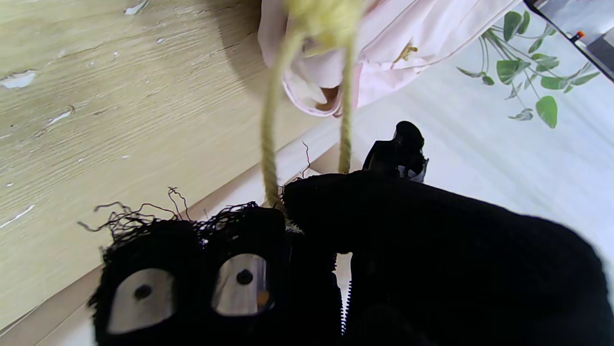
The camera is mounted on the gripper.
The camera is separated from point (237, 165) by 44.8 cm.
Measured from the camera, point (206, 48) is 20.0 cm away.
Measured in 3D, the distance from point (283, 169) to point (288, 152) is 3.8 cm.
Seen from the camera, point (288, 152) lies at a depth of 53.2 cm.
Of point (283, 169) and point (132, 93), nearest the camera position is point (132, 93).
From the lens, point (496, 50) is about 83.4 cm away.
